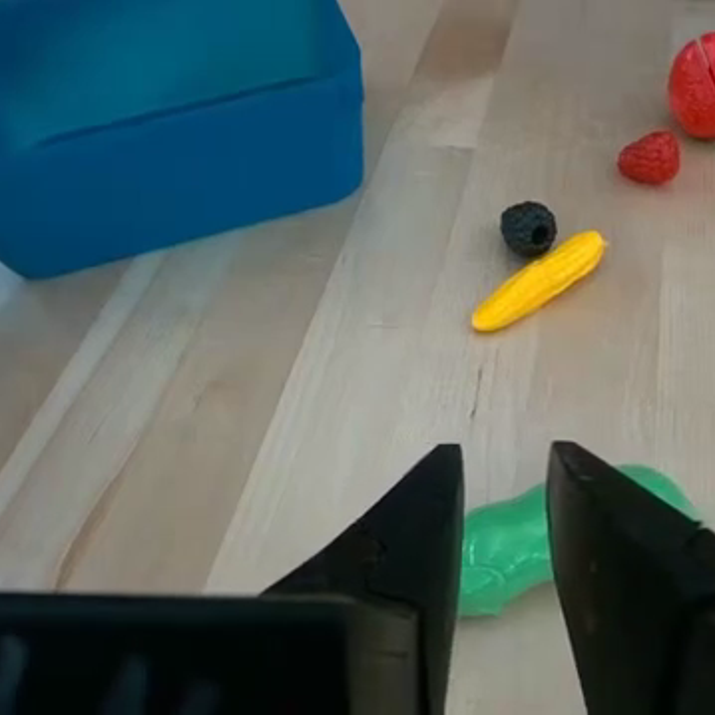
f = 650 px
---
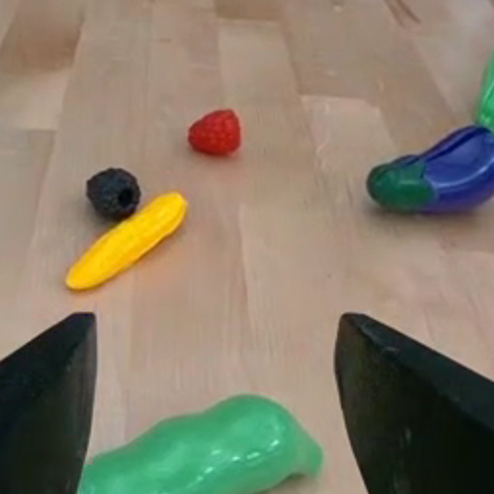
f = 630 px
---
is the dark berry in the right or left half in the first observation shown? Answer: right
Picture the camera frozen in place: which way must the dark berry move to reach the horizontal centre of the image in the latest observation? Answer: right
